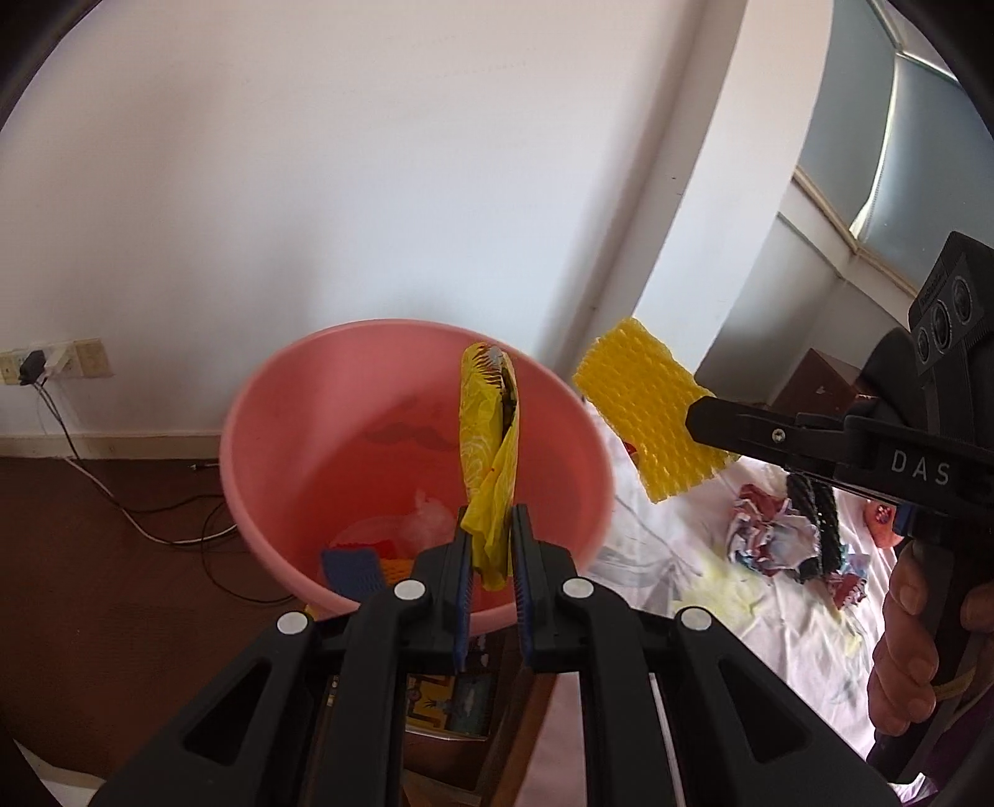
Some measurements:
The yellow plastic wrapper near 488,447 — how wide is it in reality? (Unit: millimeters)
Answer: 18 millimeters
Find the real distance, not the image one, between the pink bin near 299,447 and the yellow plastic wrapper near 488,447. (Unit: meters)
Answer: 0.194 meters
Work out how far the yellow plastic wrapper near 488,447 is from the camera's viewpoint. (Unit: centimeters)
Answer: 12.3 centimeters
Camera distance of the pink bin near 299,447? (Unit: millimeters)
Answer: 255 millimeters
